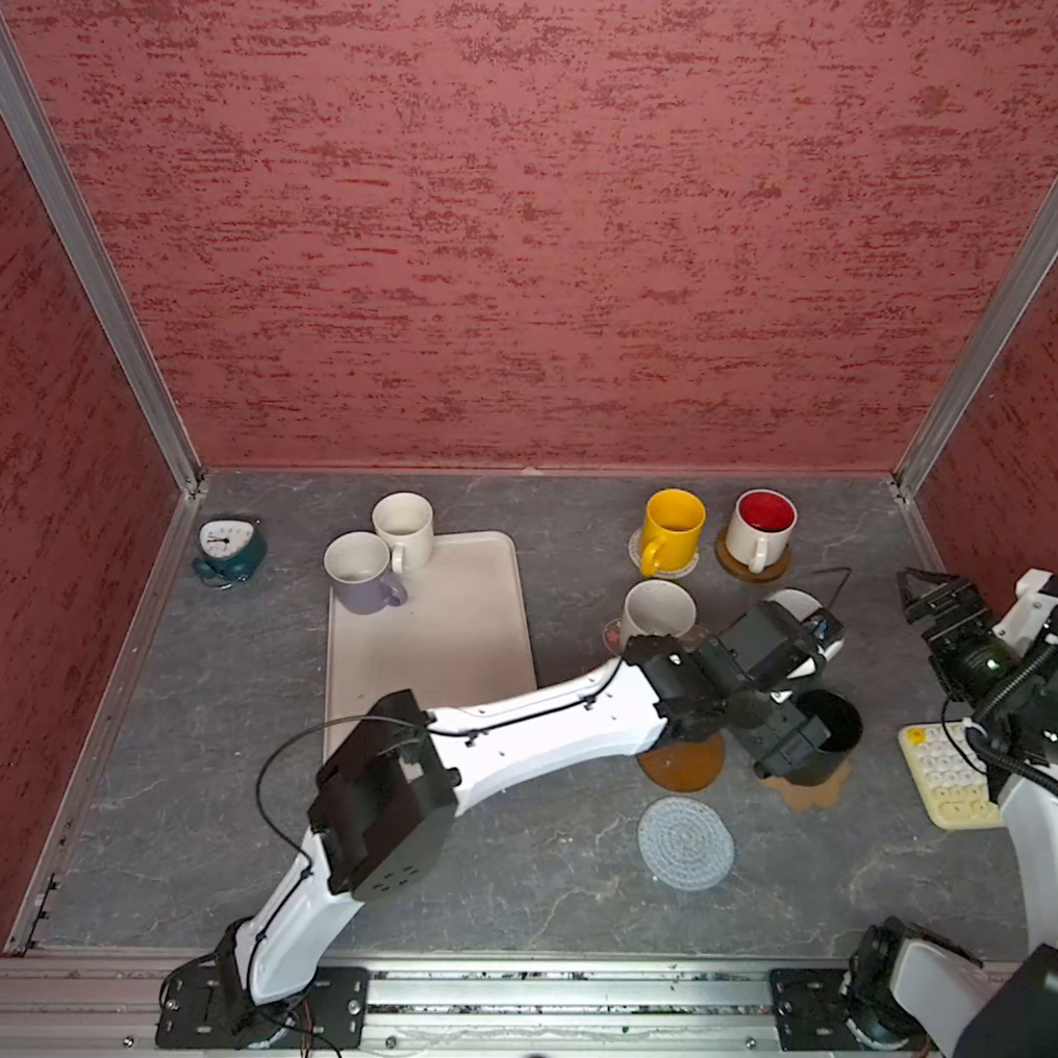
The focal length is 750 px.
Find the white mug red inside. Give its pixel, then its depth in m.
(759, 534), 1.051 m
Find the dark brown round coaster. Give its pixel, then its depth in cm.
(722, 554), 112.6 cm
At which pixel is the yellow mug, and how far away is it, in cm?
(674, 519), 108.2 cm
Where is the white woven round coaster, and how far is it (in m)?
(635, 542), 1.135 m
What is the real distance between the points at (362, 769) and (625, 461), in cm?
84.7
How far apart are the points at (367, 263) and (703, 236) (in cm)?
43.0
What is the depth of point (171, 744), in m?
0.946
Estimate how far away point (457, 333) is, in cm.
106.0
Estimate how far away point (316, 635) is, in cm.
105.0
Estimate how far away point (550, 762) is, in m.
0.552
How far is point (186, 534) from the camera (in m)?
1.193
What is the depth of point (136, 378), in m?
1.103
